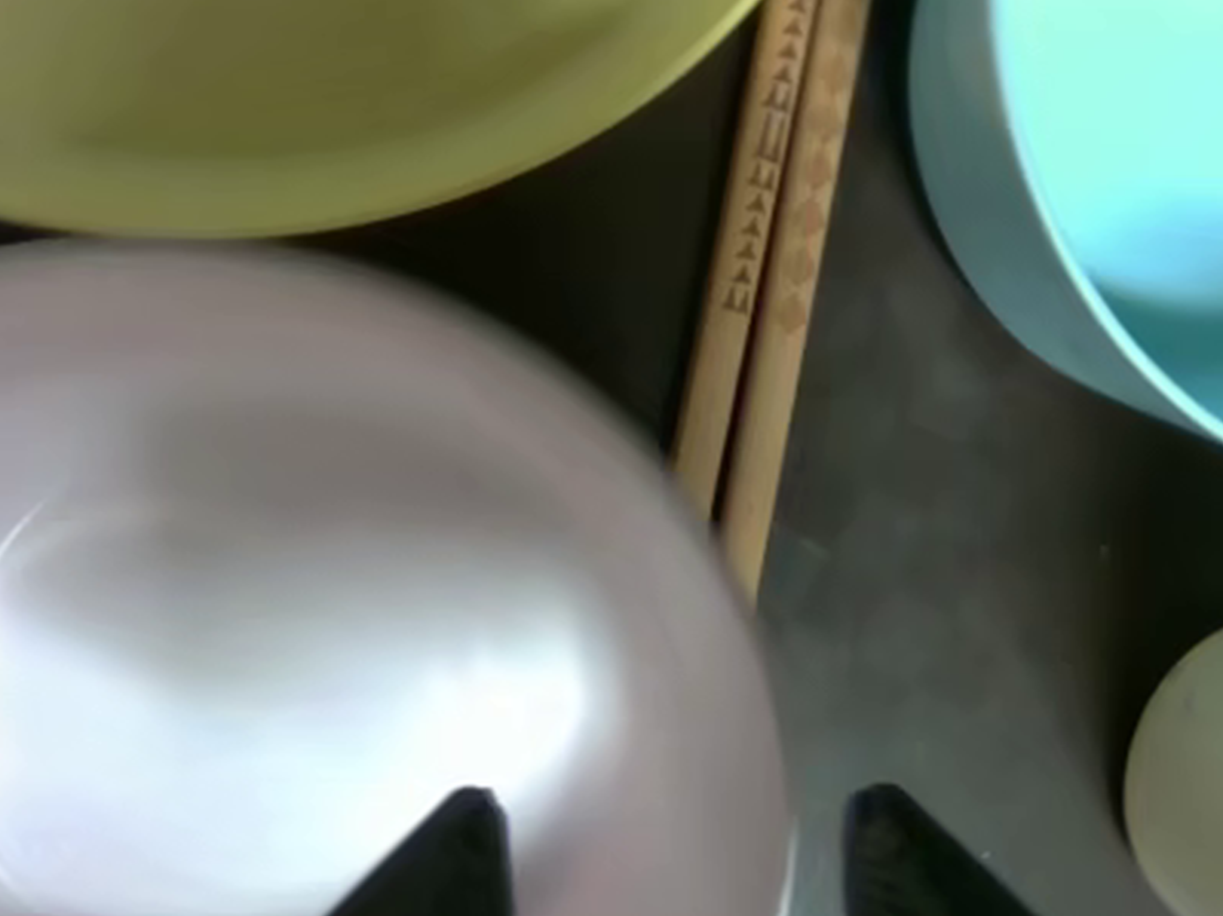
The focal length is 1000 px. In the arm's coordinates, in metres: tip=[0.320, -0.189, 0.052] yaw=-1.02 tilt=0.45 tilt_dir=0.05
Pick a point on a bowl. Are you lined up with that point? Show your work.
Bowl: at (139, 84)
Where the gripper would land: (594, 719)
Error right in the picture ≈ -0.059 m
Error up in the picture ≈ 0.085 m
Picture right, in the arm's axes = (cos(yaw), sin(yaw)) = (cos(-1.02), sin(-1.02)) = (0.523, -0.852)
Picture up, in the arm's axes = (-sin(yaw), cos(yaw)) = (0.852, 0.523)
Move = error right × picture right + error up × picture up = -0.059 × (0.523, -0.852) + 0.085 × (0.852, 0.523) = (0.042, 0.095) m
Goal = tip + move = (0.320, -0.189) + (0.042, 0.095) = (0.362, -0.094) m
Length of the move = √(0.042² + 0.095²) = 0.104 m
Lined up (within 0.02 m)? 0.104 ≥ 0.02, so no
